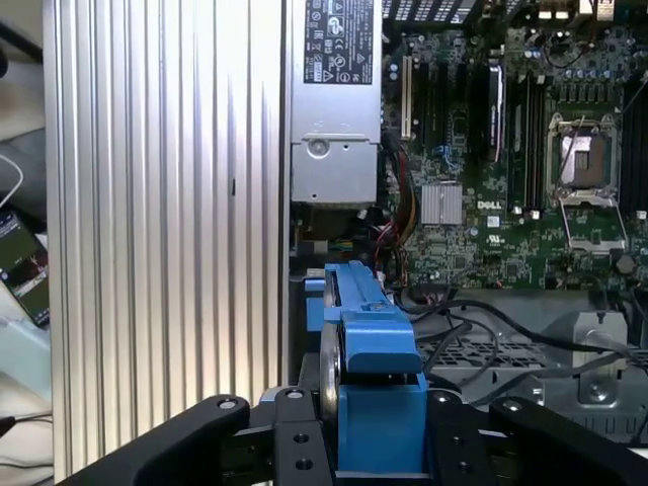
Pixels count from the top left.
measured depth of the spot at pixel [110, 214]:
46 cm
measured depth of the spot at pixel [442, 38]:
43 cm
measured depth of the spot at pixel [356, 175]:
30 cm
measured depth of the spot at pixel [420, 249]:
44 cm
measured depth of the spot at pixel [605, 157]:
44 cm
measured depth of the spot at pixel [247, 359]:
47 cm
